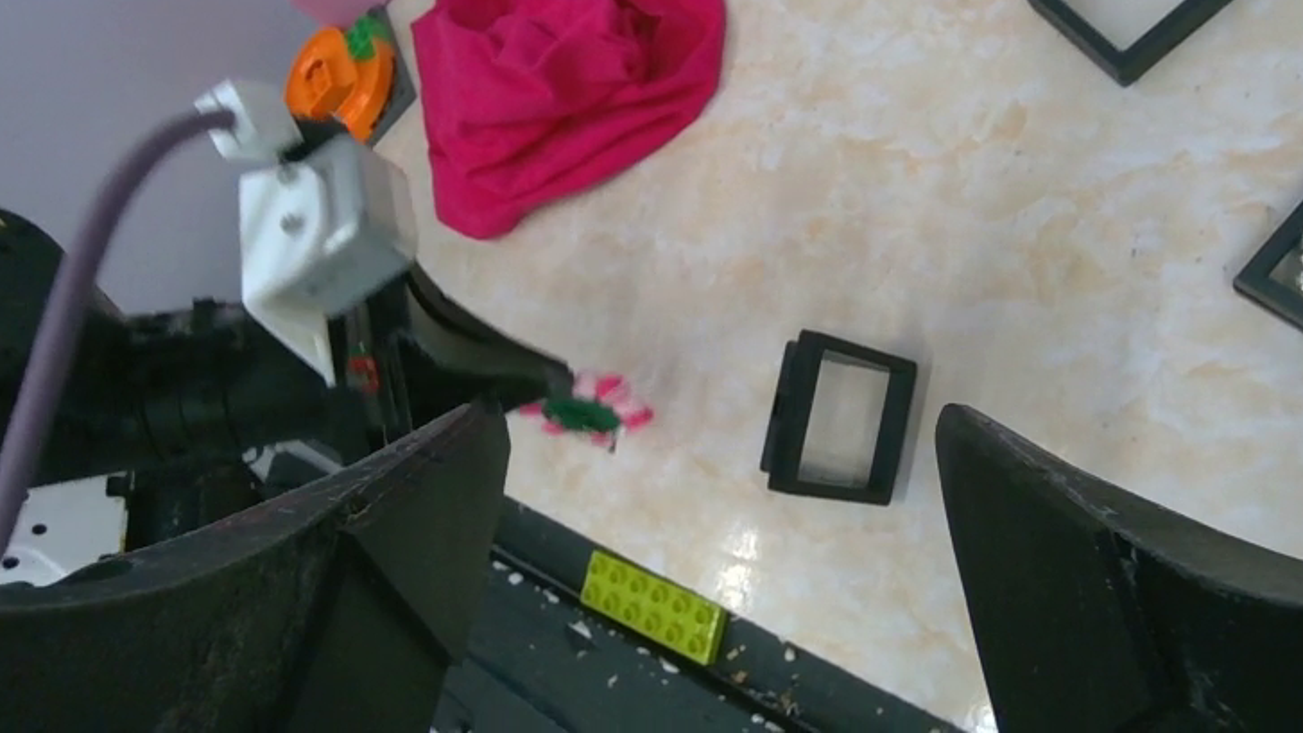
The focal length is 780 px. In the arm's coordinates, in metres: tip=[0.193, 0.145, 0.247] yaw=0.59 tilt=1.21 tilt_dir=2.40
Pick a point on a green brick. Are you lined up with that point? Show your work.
Green brick: at (658, 608)
Where the gripper would land, going straight down: (1008, 479)
Gap right in the image: about -0.198 m
Gap up in the image: about -0.065 m
Image right, in the arm's axes = (cos(yaw), sin(yaw)) = (cos(0.59), sin(0.59)) = (0.831, 0.556)
Image up, in the arm's axes = (-sin(yaw), cos(yaw)) = (-0.556, 0.831)
Move = gap right * image right + gap up * image up = -0.198 * (0.831, 0.556) + (-0.065) * (-0.556, 0.831) = (-0.128, -0.164) m
Goal = tip + move = (0.193, 0.145) + (-0.128, -0.164) = (0.065, -0.019) m
Distance to move = sqrt((-0.128)^2 + (-0.164)^2) = 0.208 m
Lined up (within 0.02 m)? 0.208 >= 0.02, so no
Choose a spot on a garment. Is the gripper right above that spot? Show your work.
Garment: at (569, 38)
Where the gripper would land, going straight down: (1008, 479)
Gap right in the image: about -0.206 m
Gap up in the image: about 0.253 m
Image right, in the arm's axes = (cos(yaw), sin(yaw)) = (cos(0.59), sin(0.59)) = (0.831, 0.556)
Image up, in the arm's axes = (-sin(yaw), cos(yaw)) = (-0.556, 0.831)
Move = gap right * image right + gap up * image up = -0.206 * (0.831, 0.556) + 0.253 * (-0.556, 0.831) = (-0.312, 0.096) m
Goal = tip + move = (0.193, 0.145) + (-0.312, 0.096) = (-0.119, 0.241) m
Distance to move = sqrt((-0.312)^2 + 0.096^2) = 0.326 m
Lined up (within 0.02 m)? 0.326 >= 0.02, so no
